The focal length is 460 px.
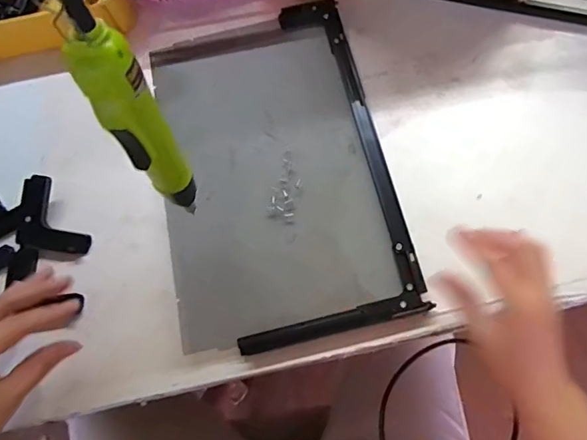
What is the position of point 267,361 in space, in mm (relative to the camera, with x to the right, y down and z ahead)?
(-24, 137, 457)

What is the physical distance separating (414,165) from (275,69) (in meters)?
0.21

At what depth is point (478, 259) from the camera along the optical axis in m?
0.37

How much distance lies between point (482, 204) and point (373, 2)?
30.4cm

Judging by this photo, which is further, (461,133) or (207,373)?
(461,133)

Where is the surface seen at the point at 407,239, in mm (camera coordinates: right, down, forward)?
(119, 20, 470)

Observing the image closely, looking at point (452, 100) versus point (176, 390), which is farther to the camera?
point (452, 100)

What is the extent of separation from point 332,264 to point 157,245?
0.619 ft

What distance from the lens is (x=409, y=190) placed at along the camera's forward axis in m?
0.49

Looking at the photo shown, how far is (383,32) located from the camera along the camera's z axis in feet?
1.88

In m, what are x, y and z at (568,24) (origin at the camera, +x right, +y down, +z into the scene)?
(0.352, -0.250, 0.556)

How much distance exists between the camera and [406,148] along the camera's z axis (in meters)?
0.51

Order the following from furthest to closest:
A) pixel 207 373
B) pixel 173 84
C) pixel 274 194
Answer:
pixel 173 84 > pixel 274 194 > pixel 207 373

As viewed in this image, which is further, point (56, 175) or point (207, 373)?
point (56, 175)

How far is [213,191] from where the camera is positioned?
513mm

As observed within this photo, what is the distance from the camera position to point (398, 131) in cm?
52.0

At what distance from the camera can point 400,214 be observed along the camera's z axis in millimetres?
479

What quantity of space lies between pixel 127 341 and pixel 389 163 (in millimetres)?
324

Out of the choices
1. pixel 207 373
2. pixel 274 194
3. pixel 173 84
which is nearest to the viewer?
pixel 207 373

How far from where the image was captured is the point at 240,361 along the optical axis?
1.503 feet

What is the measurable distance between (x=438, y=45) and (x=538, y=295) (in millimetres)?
351

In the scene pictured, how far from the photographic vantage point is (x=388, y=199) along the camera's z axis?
489 mm

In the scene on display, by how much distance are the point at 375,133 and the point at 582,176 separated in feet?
0.78
